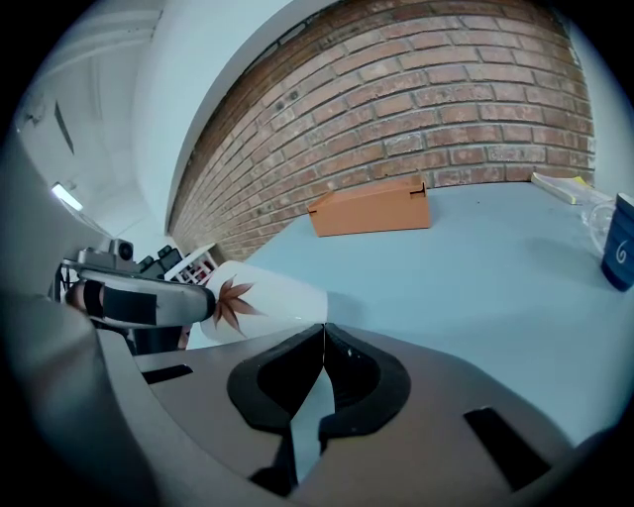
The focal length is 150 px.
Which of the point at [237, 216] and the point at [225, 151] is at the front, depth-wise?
point at [225, 151]

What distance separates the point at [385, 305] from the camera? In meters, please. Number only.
0.149

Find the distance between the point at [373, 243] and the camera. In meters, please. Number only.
0.253

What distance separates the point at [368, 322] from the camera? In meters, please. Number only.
0.142

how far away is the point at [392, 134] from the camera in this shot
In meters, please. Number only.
0.339

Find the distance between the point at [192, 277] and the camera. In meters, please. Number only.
1.205

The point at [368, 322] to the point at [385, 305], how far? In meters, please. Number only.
0.027

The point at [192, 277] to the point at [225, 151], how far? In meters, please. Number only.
1.253

